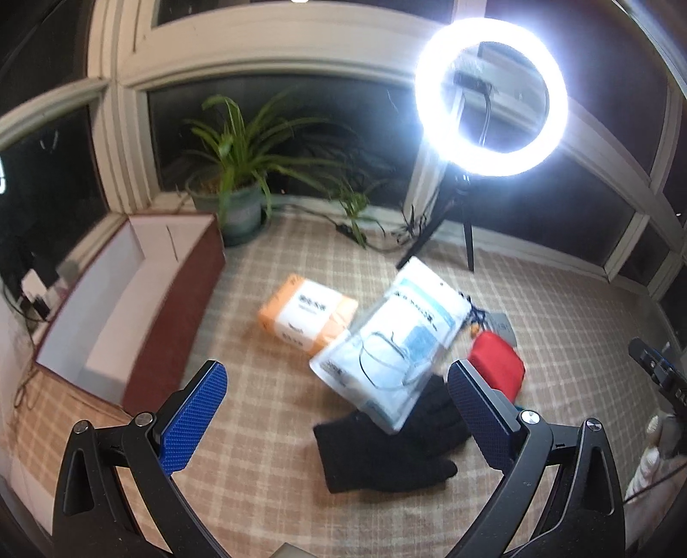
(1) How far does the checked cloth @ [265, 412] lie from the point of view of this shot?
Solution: about 269 mm
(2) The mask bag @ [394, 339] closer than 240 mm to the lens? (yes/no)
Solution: no
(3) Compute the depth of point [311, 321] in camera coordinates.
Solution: about 314 mm
